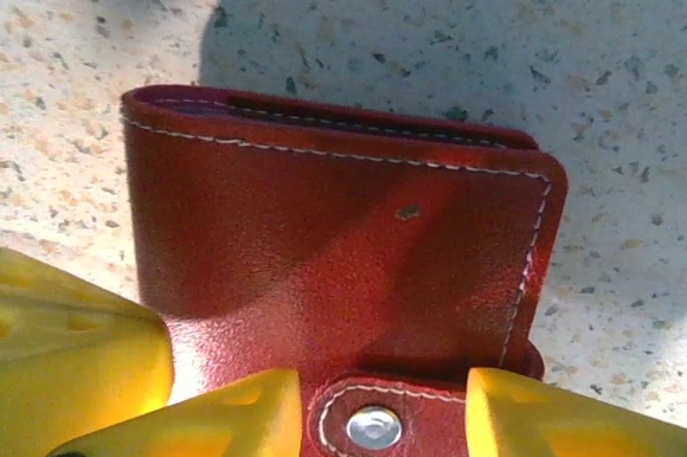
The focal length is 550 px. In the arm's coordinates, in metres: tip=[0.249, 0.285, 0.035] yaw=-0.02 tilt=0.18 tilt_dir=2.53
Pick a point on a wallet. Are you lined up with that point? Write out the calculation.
Wallet: at (365, 250)
Going straight down, the gripper lands at: (384, 387)
Gap right in the image ≈ -0.003 m
Gap up in the image ≈ 0.025 m
Image right, in the arm's axes = (cos(yaw), sin(yaw)) = (cos(-0.02), sin(-0.02)) = (1.000, -0.020)
Image up, in the arm's axes = (-sin(yaw), cos(yaw)) = (0.020, 1.000)
Move = gap right * image right + gap up * image up = -0.003 * (1.000, -0.020) + 0.025 * (0.020, 1.000) = (-0.003, 0.025) m
Goal = tip + move = (0.249, 0.285) + (-0.003, 0.025) = (0.246, 0.310) m
Length of the move = sqrt((-0.003)^2 + 0.025^2) = 0.025 m
Lined up (within 0.02 m)? 0.025 >= 0.02, so no
